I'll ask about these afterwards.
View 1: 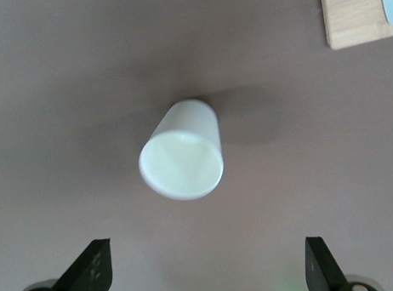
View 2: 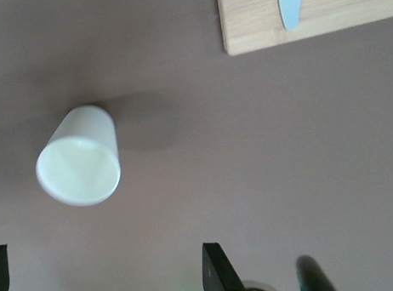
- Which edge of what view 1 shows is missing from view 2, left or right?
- Left.
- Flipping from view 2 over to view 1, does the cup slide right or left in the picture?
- Right.
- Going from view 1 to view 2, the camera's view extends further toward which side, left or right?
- Right.
